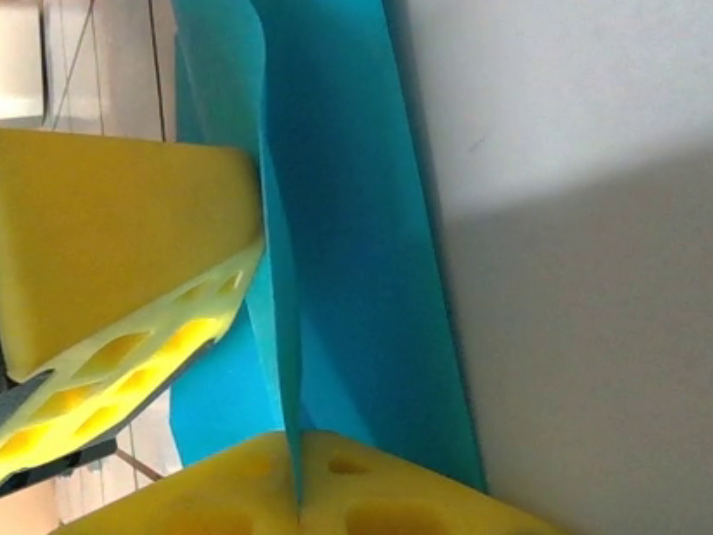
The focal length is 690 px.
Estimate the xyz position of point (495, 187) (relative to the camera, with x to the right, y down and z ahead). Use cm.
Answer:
(1.5, -0.9, 7.7)

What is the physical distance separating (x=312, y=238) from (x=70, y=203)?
0.037 meters

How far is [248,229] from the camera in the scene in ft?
0.312

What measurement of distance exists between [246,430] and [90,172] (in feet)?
0.204

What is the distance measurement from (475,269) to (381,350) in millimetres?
20

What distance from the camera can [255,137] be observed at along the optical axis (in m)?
0.104

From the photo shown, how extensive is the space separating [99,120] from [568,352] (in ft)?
0.873

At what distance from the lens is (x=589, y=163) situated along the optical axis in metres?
0.066

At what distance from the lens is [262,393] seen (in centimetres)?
12.7

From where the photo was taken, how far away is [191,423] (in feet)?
0.469

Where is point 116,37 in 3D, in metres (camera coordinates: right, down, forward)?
(-0.091, -0.088, 0.247)

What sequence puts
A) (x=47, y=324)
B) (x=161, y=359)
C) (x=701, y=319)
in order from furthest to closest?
(x=161, y=359)
(x=47, y=324)
(x=701, y=319)

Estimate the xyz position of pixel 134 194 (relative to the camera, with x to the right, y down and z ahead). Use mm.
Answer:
(-30, -10, 89)

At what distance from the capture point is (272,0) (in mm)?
108

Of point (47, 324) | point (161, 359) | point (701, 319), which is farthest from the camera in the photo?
point (161, 359)

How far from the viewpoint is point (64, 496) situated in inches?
21.88

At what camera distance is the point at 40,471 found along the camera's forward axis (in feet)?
0.422

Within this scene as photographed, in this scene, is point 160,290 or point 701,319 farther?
point 160,290

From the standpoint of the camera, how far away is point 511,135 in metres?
0.074

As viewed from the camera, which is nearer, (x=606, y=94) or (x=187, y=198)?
(x=606, y=94)

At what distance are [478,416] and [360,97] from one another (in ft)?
0.142

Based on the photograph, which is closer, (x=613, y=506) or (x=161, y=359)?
(x=613, y=506)
